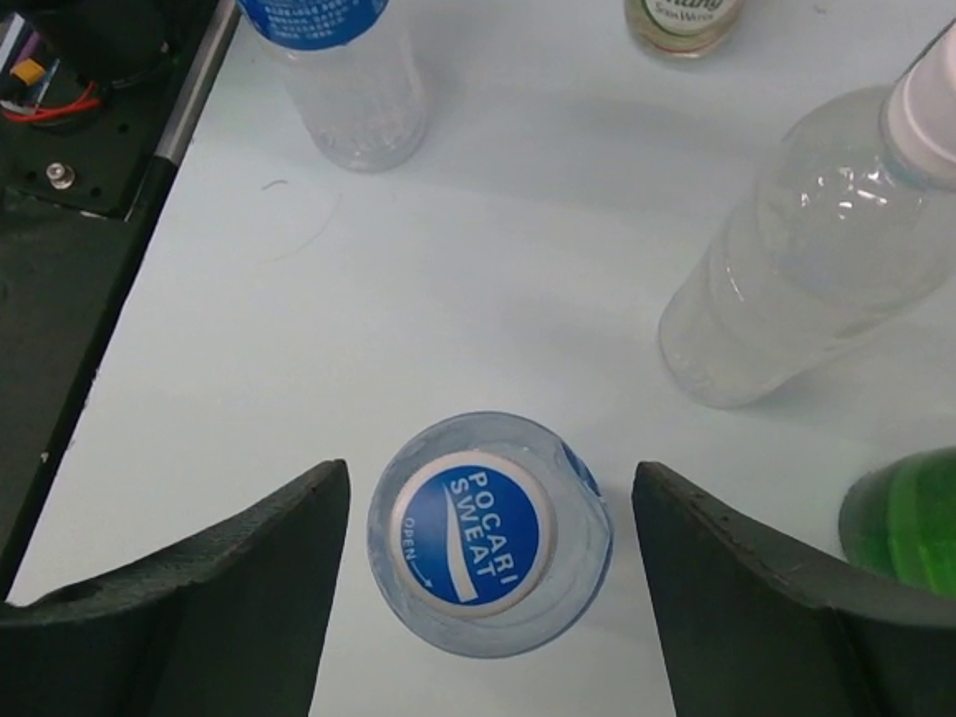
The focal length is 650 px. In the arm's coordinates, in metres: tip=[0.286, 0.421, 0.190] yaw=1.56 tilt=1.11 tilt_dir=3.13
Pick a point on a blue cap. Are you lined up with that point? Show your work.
Blue cap: at (479, 527)
Spot straight below the gripper: (489, 474)
Error right in the image ≈ -0.002 m
Error up in the image ≈ -0.013 m
Image right, in the arm's axes = (cos(yaw), sin(yaw)) = (cos(1.56), sin(1.56)) = (0.011, 1.000)
Image up, in the arm's axes = (-sin(yaw), cos(yaw)) = (-1.000, 0.011)
Move = error right * image right + error up * image up = -0.002 * (0.011, 1.000) + (-0.013) * (-1.000, 0.011) = (0.013, -0.002) m
Goal = tip + move = (0.286, 0.421) + (0.013, -0.002) = (0.299, 0.419) m
Distance to move = sqrt(0.013^2 + (-0.002)^2) = 0.013 m
Lined up (within 0.02 m)? 0.013 < 0.02, so yes
